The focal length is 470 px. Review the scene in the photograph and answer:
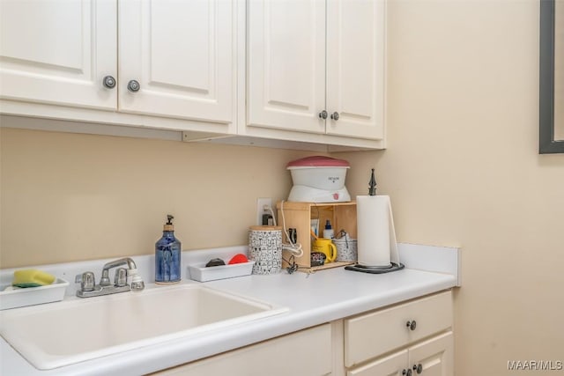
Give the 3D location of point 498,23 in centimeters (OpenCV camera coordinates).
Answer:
(77, -59, 167)

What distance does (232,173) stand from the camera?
182cm

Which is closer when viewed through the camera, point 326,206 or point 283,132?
point 283,132

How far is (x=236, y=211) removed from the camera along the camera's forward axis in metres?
1.83

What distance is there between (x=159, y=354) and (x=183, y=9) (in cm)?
92

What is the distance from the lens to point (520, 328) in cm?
162

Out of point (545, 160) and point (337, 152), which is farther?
point (337, 152)

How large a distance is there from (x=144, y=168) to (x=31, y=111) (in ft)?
1.69

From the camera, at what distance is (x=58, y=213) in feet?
4.56

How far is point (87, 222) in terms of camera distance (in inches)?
56.8

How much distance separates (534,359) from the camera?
1.58 metres

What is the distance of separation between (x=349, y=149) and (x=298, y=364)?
1.10 meters

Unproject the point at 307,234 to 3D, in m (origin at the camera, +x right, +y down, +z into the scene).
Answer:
(0.10, 0.18, 1.80)

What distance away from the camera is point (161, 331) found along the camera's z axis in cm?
140

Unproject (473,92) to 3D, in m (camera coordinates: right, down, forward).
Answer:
(0.71, -0.35, 1.73)

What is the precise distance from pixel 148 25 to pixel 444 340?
1.45 metres

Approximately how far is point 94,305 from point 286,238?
2.59ft

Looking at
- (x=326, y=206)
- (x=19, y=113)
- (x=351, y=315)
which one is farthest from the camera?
(x=326, y=206)

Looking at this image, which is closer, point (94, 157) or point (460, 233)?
point (94, 157)

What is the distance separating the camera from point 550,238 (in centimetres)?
156

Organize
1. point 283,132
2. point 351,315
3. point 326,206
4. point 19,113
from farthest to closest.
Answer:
point 326,206 > point 283,132 > point 351,315 > point 19,113

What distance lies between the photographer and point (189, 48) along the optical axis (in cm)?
134

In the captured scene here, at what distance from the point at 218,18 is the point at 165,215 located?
2.21 ft
